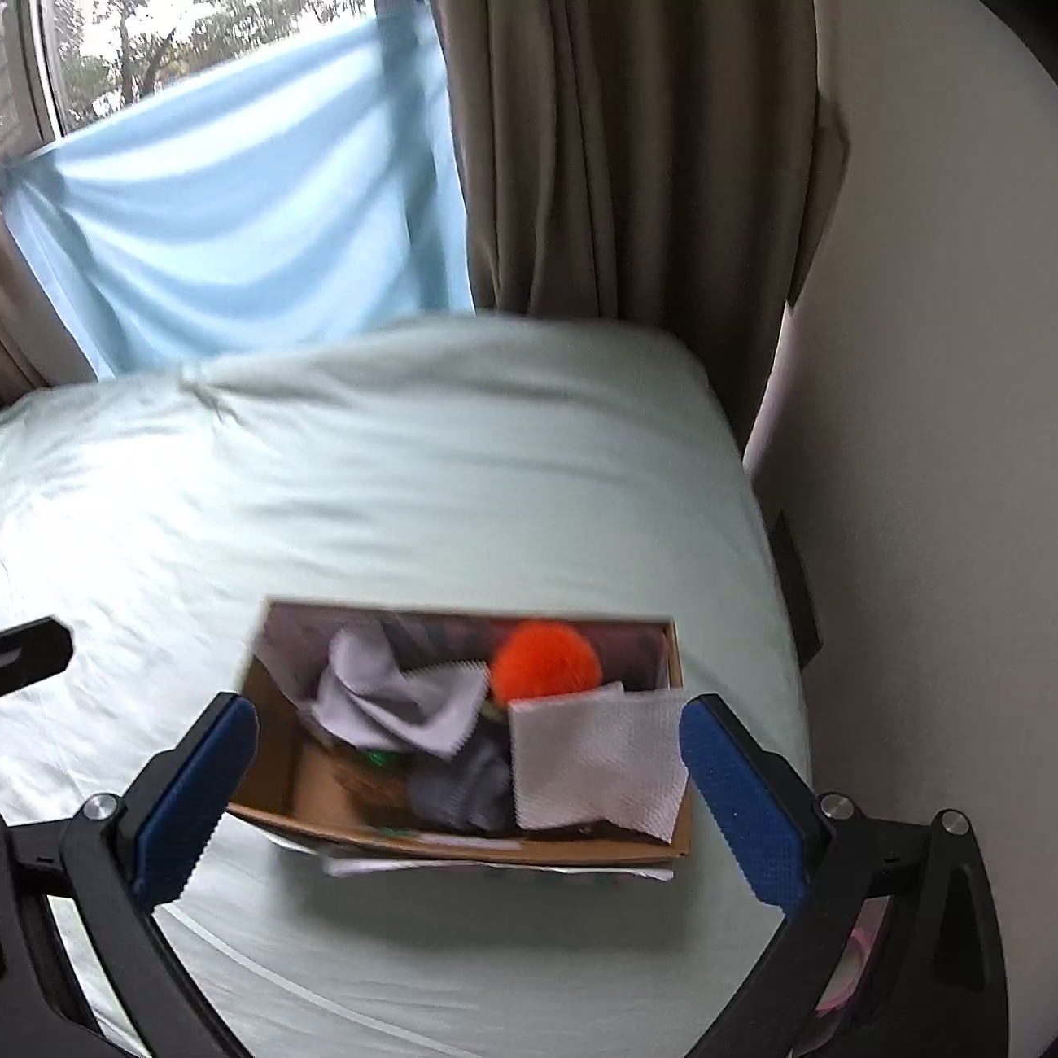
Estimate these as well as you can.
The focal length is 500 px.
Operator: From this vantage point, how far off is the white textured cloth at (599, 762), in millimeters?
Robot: Roughly 281 millimeters.
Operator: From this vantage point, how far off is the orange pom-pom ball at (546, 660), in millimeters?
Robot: Roughly 301 millimeters.
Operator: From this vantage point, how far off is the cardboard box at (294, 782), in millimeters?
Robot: Roughly 368 millimeters.
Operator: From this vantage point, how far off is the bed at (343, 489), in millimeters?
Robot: Roughly 576 millimeters.
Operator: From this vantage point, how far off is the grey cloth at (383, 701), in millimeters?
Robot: Roughly 327 millimeters.
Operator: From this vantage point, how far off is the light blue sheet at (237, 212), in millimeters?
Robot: Roughly 785 millimeters.
